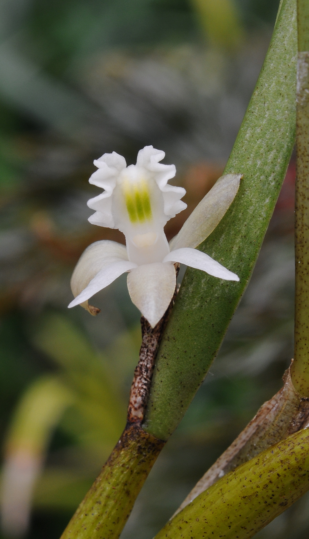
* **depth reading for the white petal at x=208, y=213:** 8.1 centimeters.
